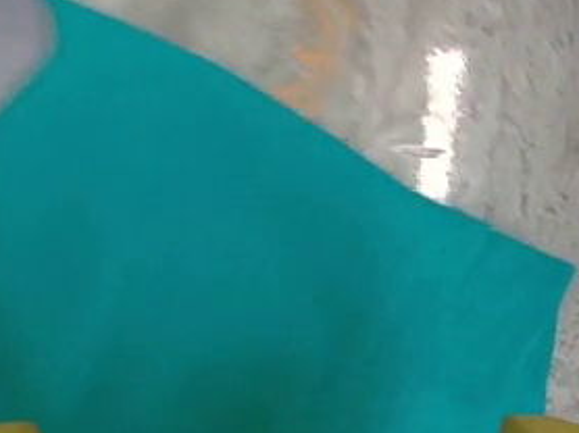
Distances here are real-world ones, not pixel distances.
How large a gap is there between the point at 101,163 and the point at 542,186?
0.080 meters

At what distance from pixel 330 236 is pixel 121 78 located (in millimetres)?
43

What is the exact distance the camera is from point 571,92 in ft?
0.500

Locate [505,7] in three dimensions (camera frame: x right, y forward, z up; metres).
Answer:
(0.040, 0.149, 0.039)

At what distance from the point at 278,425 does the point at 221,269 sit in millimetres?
27

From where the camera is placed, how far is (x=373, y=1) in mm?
144

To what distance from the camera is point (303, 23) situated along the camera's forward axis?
0.466 ft

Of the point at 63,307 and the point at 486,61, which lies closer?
the point at 63,307

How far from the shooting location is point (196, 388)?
13.3 cm

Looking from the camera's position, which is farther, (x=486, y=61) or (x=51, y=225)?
(x=486, y=61)

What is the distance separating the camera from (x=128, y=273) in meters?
0.130

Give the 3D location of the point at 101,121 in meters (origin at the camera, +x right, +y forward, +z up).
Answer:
(-0.030, 0.129, 0.015)

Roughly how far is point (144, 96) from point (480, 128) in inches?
2.39

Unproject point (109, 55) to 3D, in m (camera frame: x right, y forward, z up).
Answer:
(-0.029, 0.129, 0.026)

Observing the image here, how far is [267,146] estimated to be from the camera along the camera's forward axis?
13.6cm

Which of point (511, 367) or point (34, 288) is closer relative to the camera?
point (34, 288)

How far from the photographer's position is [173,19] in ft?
0.452

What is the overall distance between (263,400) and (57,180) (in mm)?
49

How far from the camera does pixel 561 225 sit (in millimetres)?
152

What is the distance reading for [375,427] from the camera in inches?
5.50
